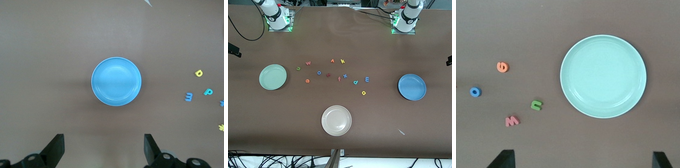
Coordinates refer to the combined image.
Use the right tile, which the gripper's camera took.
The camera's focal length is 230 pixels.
Centering the tool tip on the green plate near 604,76 calls for a sideways translation of 2.2 centimetres to the right.
From where the picture was taken, the green plate near 604,76 is about 55.8 centimetres away.
